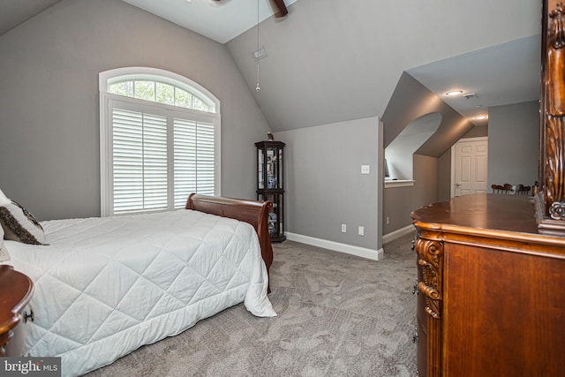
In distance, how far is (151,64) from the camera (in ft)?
11.2

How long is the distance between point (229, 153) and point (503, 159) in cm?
471

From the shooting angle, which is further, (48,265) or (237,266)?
(237,266)

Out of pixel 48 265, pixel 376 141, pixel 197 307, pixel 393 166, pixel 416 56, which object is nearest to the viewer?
pixel 48 265

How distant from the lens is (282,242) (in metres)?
4.66

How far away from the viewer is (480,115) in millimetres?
5430

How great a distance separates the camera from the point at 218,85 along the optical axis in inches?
163

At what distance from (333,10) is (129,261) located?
10.1 feet

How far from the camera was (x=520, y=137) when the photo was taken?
4.61 meters

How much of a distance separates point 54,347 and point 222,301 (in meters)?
1.02

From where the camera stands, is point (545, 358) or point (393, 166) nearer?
point (545, 358)

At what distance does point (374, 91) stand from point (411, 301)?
2.45 meters

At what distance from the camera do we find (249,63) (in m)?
4.17

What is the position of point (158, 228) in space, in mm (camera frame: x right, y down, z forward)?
(-1001, 320, 2205)

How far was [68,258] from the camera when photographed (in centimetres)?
151

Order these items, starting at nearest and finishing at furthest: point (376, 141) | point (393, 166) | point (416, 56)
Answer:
point (416, 56) < point (376, 141) < point (393, 166)

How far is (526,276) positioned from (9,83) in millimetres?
3884

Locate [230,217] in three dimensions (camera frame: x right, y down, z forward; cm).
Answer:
(-52, 29, 277)

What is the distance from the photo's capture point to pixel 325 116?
4160 mm

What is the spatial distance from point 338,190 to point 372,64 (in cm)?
178

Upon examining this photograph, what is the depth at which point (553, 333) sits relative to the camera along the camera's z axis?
0.78 m

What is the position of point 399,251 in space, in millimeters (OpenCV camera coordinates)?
(1752, 939, 4094)
